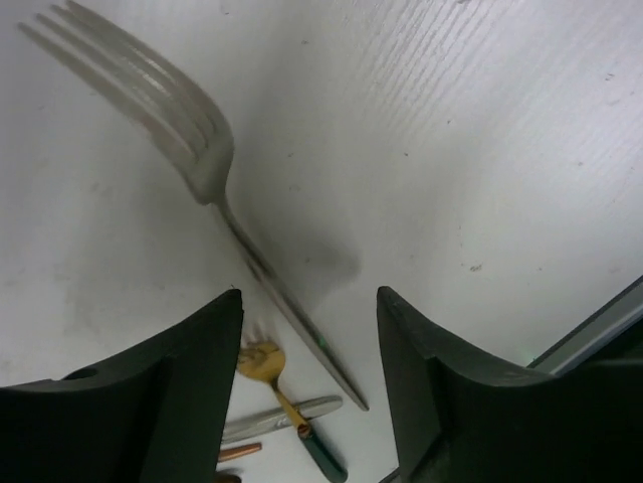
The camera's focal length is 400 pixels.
From the look of it, point column 316, row 332 is 7.2 in from the camera.
From where the picture was taken, point column 500, row 193 is about 5.8 in away.
Along the viewing axis, point column 329, row 436 lies beyond point column 325, row 43 by 5.6 in.
Point column 152, row 110 appears at a camera distance of 4.4 in.
The distance between the lens and point column 89, row 244 is 5.4 in.
